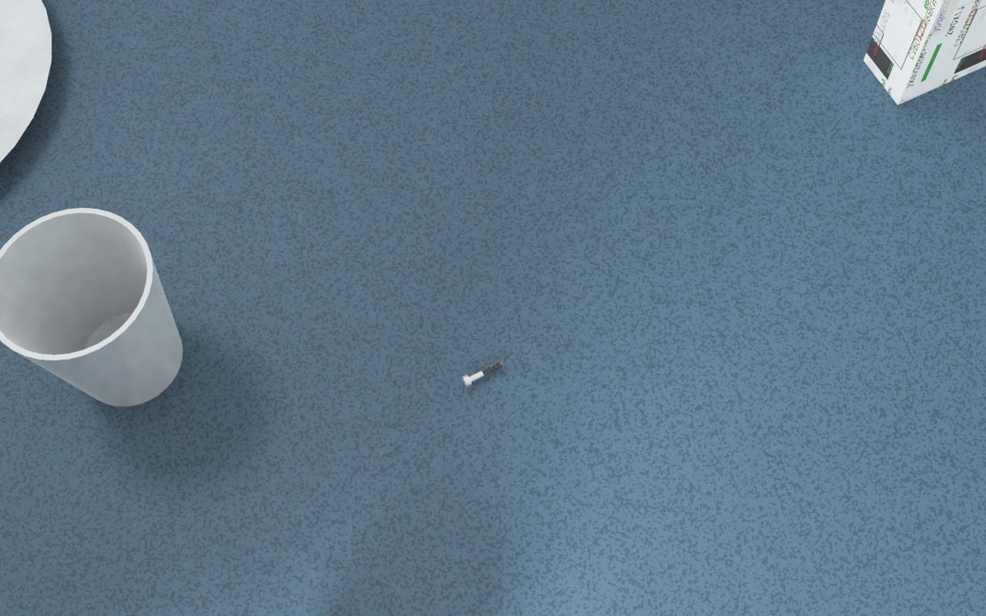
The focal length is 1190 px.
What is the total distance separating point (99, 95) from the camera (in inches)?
31.19

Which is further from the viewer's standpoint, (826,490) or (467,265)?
(467,265)

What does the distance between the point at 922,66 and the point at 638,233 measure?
201 mm

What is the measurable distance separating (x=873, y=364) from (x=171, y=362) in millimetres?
403

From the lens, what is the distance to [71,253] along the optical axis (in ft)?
2.165

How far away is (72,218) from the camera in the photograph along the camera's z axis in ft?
2.093

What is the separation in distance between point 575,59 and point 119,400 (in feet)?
1.183

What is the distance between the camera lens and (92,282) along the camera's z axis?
2.246ft

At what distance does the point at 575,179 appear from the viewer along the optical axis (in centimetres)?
74.5

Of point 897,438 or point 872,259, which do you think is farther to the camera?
point 872,259

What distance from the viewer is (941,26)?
0.691 m

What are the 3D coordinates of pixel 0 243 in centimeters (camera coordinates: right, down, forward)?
(-30.9, -4.0, 74.6)

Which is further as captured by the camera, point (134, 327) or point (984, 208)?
point (984, 208)

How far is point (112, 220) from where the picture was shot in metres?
0.634

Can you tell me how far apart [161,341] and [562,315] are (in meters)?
0.230

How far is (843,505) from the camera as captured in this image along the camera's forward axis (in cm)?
64.6

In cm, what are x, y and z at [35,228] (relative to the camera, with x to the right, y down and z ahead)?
(-24.4, -4.3, 63.4)
